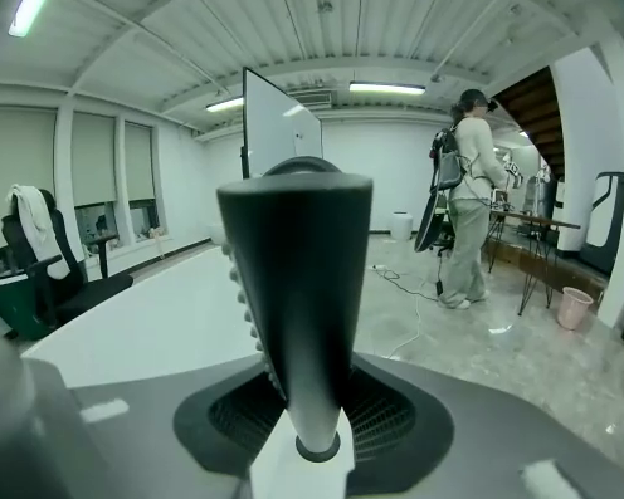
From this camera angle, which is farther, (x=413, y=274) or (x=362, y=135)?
(x=362, y=135)

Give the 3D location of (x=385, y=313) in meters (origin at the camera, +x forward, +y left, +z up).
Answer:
(1.233, -0.514, -0.444)

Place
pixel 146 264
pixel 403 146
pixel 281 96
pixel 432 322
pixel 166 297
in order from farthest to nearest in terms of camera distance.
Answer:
1. pixel 403 146
2. pixel 146 264
3. pixel 281 96
4. pixel 432 322
5. pixel 166 297

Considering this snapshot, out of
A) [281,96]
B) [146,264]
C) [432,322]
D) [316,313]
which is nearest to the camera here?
[316,313]

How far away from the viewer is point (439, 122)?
3.17 metres

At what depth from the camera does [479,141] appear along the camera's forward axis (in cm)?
86.8

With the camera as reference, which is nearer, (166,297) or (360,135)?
(166,297)

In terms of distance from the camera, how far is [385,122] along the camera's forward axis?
343.7 centimetres

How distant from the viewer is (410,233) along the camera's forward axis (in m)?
3.36

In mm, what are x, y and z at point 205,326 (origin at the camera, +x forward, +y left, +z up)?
(825, 523, -368)

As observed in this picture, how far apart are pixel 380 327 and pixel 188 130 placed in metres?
5.00

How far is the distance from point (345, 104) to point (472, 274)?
399.0 centimetres

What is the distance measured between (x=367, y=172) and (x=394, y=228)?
50.41 inches

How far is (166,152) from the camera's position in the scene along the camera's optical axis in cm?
300.5

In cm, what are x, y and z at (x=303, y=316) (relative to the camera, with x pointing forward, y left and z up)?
(5.7, 0.3, -2.1)

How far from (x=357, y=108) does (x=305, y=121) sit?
2415 mm

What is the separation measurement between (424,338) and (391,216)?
297.1cm

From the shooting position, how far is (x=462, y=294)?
1.18m

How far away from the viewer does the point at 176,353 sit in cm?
64.3

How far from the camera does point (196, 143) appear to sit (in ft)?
12.24

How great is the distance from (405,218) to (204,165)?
4511 millimetres

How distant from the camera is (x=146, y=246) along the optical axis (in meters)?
2.74

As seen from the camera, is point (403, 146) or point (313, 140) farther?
point (403, 146)
